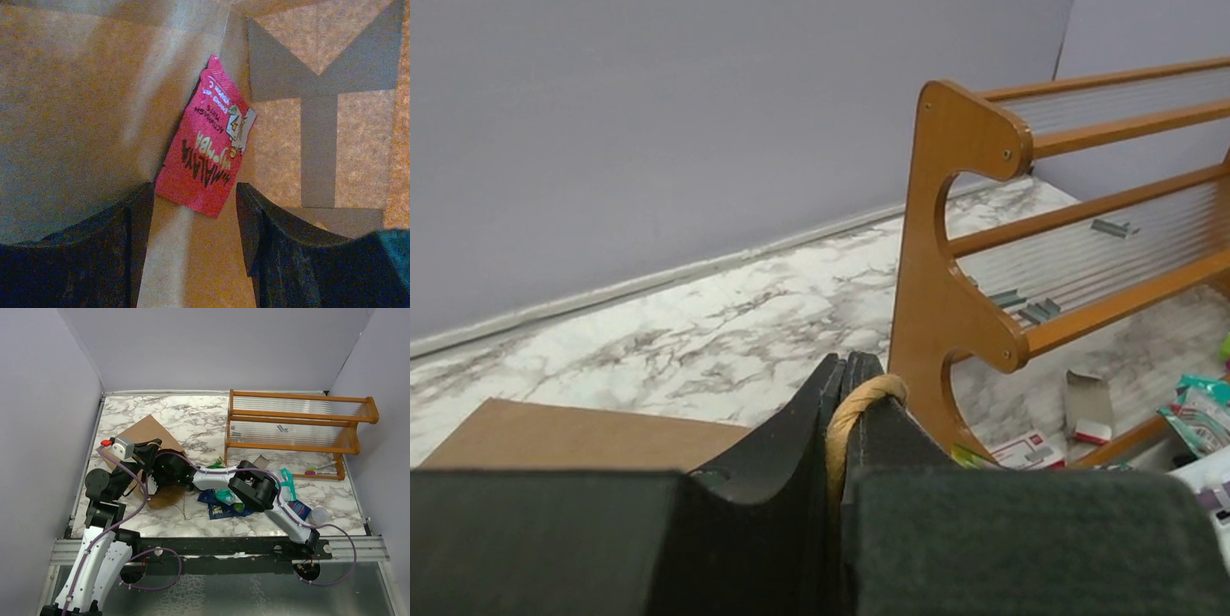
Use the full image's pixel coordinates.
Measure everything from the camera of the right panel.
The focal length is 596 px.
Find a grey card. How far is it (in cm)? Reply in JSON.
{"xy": [1085, 403], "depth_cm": 58.1}
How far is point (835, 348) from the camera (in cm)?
64.0
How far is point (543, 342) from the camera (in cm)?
61.3
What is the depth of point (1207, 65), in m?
0.565
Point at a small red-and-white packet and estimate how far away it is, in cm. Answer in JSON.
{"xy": [1021, 450], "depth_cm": 51.6}
